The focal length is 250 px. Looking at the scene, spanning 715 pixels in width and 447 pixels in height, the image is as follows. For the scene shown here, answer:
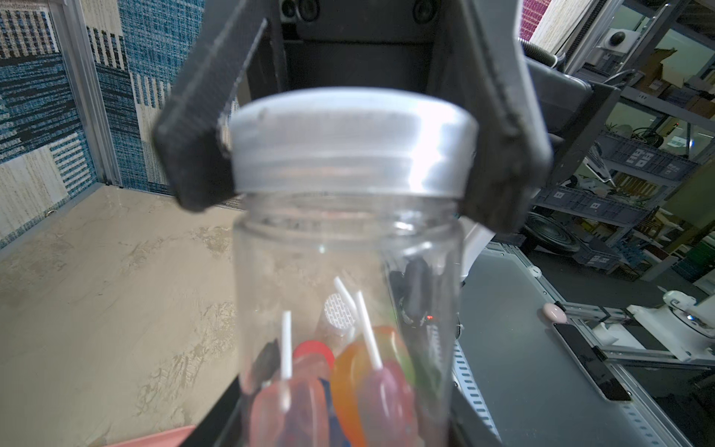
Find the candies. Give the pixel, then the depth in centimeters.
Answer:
[367,372], 5.1 centimeters

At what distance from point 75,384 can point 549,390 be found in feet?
2.554

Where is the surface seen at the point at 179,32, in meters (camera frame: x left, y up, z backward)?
(0.324, 0.337, -0.487)

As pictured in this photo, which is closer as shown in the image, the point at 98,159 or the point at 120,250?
the point at 120,250

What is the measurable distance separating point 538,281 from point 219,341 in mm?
901

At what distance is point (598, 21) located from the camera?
48.9cm

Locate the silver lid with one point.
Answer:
(348, 143)

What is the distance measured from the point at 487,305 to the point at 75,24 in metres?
1.041

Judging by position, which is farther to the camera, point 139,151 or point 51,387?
point 139,151

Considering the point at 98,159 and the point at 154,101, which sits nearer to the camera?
the point at 154,101

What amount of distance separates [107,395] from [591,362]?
2.977 ft

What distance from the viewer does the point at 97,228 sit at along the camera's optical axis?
50.5 centimetres

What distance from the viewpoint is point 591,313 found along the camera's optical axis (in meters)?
0.696

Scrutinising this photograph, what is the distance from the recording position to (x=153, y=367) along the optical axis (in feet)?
1.165

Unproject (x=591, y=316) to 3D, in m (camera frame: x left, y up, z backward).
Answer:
(-0.686, -0.260, -0.695)

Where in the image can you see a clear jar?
(348, 250)

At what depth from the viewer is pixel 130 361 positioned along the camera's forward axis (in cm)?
35.3

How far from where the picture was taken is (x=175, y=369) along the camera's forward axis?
0.361 metres

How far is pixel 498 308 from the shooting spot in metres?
0.637

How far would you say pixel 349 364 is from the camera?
0.051 metres
